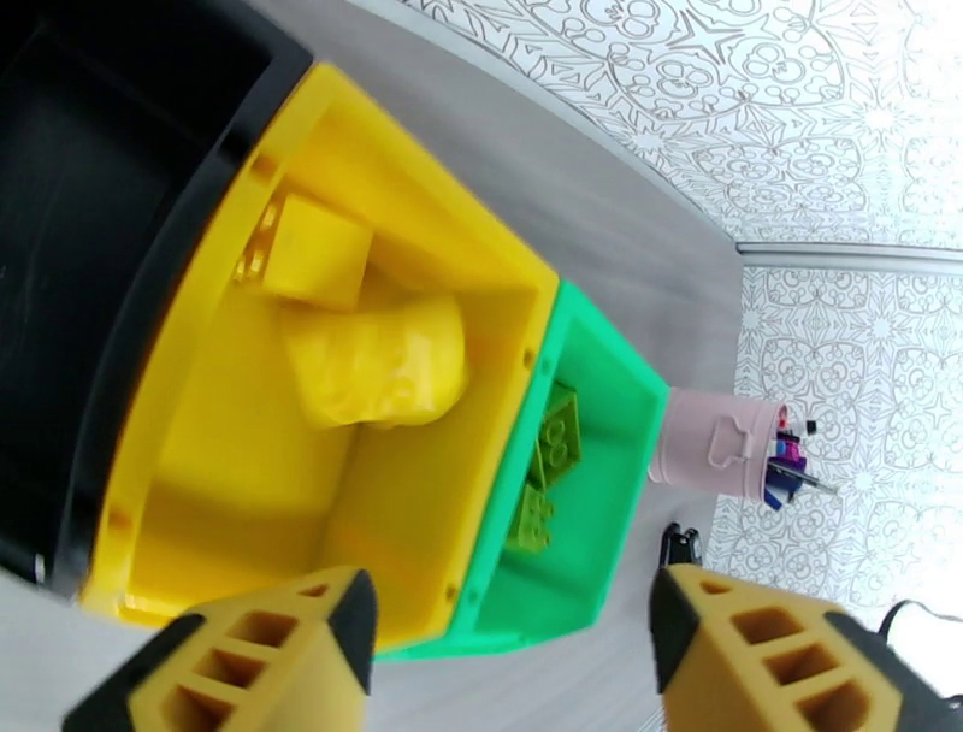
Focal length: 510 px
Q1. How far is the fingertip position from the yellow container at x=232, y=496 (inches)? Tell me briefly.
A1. Around 5.2 in, I'd say.

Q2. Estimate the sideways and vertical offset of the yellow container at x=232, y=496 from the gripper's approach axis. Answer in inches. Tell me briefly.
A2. You'd move 4.1 in to the left and 1.7 in down.

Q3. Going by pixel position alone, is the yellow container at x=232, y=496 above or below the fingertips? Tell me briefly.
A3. In the photo, the yellow container at x=232, y=496 is above the fingertips.

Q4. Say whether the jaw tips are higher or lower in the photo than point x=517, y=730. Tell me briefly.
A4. In the photo, the jaw tips appear higher than point x=517, y=730.

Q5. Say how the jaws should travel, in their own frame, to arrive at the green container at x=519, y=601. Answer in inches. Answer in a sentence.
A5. Shift 0.4 in to the right, 6.3 in down and 4.4 in forward.

